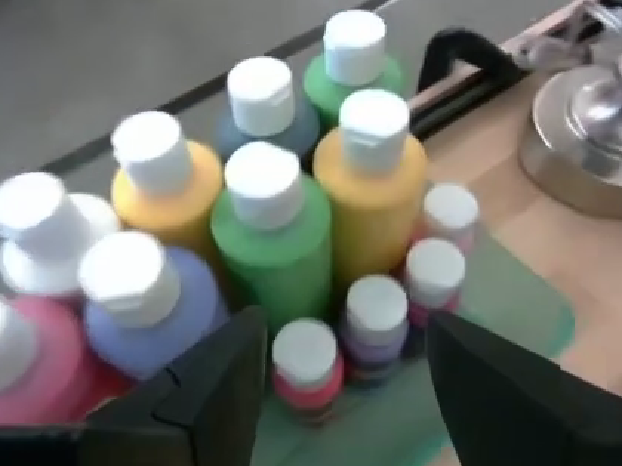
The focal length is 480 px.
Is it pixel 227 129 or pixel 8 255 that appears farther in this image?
pixel 227 129

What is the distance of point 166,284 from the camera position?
0.538 feet

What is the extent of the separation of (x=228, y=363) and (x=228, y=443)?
0.041ft

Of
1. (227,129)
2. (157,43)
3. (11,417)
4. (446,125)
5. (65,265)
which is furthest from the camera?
(157,43)

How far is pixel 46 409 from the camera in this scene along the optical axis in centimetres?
16.4

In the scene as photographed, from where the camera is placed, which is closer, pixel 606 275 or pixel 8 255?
pixel 8 255

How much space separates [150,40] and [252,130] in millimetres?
1919

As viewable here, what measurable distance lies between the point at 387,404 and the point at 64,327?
197 millimetres

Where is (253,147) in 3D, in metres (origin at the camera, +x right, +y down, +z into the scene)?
(-0.022, -0.033, 0.183)

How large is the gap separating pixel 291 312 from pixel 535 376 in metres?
0.159

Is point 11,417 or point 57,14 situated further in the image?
point 57,14

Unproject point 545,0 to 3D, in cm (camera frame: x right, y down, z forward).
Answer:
(92.0, -91.1, 190.1)

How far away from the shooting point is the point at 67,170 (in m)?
1.541

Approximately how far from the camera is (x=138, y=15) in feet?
6.494

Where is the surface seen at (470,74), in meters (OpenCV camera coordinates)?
(0.139, -0.138, 0.422)

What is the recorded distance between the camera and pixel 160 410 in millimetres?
61

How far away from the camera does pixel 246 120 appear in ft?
0.684

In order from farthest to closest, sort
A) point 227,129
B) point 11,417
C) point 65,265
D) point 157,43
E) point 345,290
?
1. point 157,43
2. point 345,290
3. point 227,129
4. point 65,265
5. point 11,417

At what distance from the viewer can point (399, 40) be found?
1.815m

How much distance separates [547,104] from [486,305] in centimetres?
16.6

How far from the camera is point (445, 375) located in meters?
0.094

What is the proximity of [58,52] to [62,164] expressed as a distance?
24.04 inches

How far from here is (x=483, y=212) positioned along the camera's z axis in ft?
1.221
